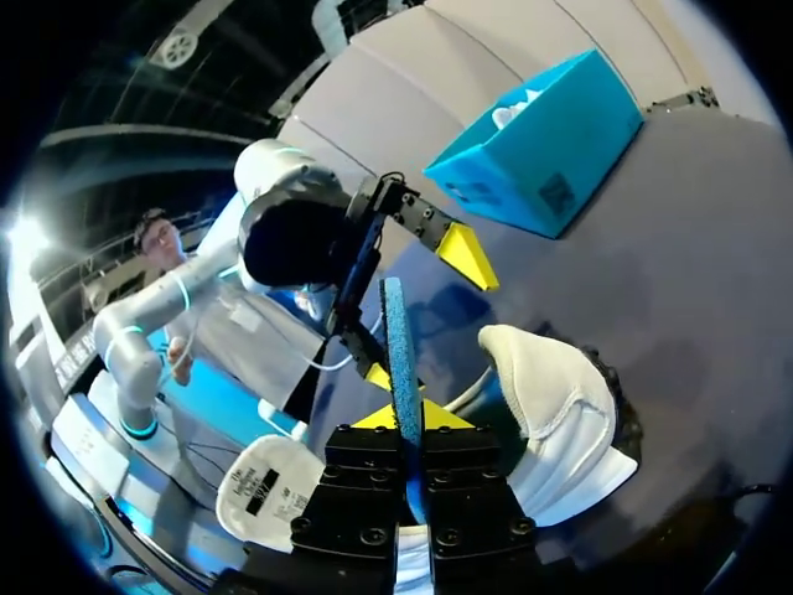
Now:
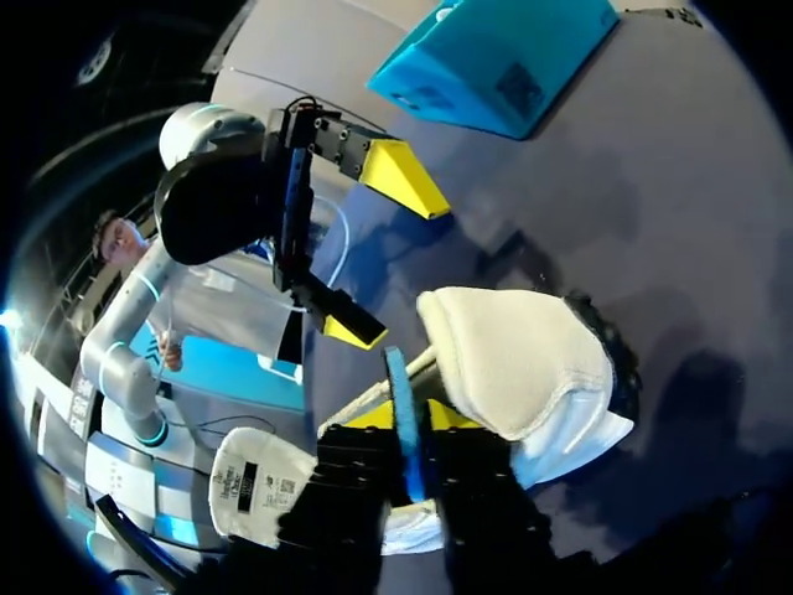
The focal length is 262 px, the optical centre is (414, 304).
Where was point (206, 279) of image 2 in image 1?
[232, 312]
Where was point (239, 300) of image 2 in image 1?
[259, 344]
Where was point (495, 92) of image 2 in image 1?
[537, 196]
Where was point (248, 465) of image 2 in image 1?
[270, 472]
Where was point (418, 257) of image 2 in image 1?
[449, 338]
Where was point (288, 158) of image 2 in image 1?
[370, 219]
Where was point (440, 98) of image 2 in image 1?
[490, 195]
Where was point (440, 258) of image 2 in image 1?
[473, 339]
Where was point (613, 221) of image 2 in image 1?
[626, 308]
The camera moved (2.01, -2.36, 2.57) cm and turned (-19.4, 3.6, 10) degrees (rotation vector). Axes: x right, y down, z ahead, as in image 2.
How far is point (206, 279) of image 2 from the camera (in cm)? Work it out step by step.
Same point in image 1: (232, 312)
Lens distortion: too large to triangulate
Depth by eye ≈ 71.9 cm
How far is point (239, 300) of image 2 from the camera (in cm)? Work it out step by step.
Same point in image 1: (259, 344)
Lens distortion: too large to triangulate
Depth by eye ≈ 80.6 cm
